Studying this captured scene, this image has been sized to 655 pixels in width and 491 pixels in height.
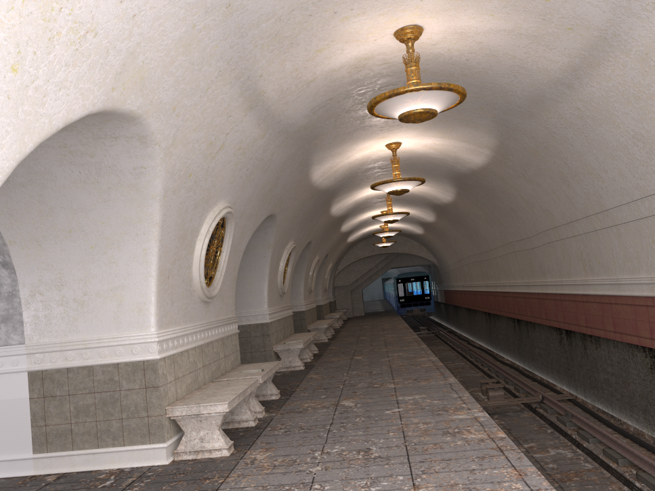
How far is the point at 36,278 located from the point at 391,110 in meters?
3.82

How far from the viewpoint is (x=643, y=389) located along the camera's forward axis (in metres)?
8.42

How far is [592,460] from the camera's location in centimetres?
793

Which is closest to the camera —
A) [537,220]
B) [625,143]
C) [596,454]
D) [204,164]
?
[204,164]

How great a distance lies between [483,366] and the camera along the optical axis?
16.3m

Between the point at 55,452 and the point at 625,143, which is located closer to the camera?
the point at 55,452

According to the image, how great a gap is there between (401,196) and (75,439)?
13.1 m

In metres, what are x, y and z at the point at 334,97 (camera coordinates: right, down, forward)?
(0.09, -1.85, 7.56)

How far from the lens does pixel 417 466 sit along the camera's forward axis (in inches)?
186

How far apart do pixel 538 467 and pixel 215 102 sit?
6199mm

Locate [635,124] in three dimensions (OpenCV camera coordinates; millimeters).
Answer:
(3269, -1286, 6387)

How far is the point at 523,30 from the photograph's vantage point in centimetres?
596

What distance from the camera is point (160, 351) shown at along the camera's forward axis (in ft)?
18.8

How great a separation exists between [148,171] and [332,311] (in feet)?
81.1

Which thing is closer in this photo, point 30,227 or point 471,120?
point 30,227

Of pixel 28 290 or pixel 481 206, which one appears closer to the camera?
pixel 28 290

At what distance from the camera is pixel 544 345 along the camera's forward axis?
1327cm

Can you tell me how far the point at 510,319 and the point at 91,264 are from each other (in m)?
13.0

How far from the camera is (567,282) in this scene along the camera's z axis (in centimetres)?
1088

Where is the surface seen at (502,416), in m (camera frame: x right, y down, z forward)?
(3.19, 3.13, 10.95)

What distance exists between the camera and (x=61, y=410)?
569 cm

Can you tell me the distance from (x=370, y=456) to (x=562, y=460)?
4258 millimetres

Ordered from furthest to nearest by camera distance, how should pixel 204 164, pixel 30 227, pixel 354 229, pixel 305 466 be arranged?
pixel 354 229 → pixel 204 164 → pixel 30 227 → pixel 305 466
